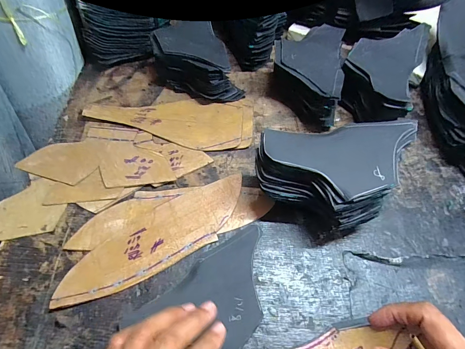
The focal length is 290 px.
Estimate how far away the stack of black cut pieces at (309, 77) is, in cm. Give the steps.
Opposite edges: (325, 24), (325, 130)
True size: about 14.7 cm
Size in the image = 130 - 24 = 106 px
Distance = focal length * true size / size in the image = 290 * 14.7 / 106 = 40.2 cm
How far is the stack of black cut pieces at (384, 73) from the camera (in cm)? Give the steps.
Opposite edges: (427, 24), (354, 121)
True size: about 16.2 cm
Size in the image = sqrt((427 - 354)^2 + (121 - 24)^2) = 121 px
Distance = focal length * true size / size in the image = 290 * 16.2 / 121 = 38.8 cm
